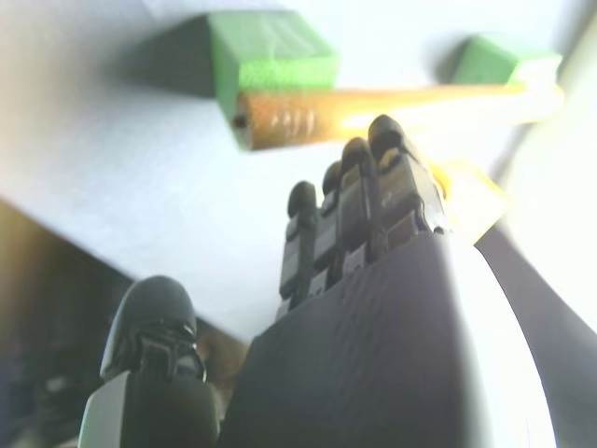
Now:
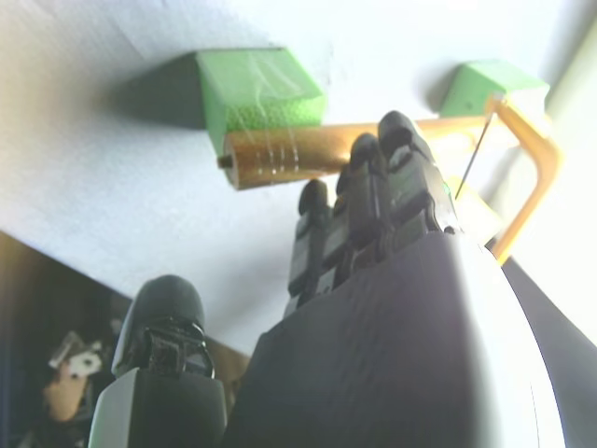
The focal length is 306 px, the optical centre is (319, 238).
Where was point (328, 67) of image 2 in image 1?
[339, 35]
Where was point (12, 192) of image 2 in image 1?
[19, 160]
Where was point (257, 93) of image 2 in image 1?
[271, 51]
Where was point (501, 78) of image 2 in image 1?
[511, 50]
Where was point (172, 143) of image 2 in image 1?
[180, 111]
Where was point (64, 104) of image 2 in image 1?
[73, 65]
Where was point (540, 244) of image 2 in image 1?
[544, 227]
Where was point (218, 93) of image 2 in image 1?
[232, 50]
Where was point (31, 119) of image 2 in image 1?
[39, 81]
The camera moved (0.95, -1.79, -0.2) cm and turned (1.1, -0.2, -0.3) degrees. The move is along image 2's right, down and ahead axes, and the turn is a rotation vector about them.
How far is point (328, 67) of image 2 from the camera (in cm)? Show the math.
Match in image 1: (339, 35)
Lens distortion: small
Corrected for the turn = (339, 35) rotated by (-1.1, 0.2, 0.3) degrees = (341, 43)
Shift in y = 43 - 67 = -24 px
Pixels from centre = 43 - 238 = -195 px
Depth = (focal length * move down - pixels from centre * move ahead) / shift = (306 * (-1.79) - (-195) * (-0.2)) / (-24) = (-547.74 - 39) / (-24) = -586.74 / (-24) = 24.4 cm
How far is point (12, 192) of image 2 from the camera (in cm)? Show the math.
Match in image 1: (19, 160)
Lens distortion: too large to triangulate
Depth by eye: about 20.0 cm
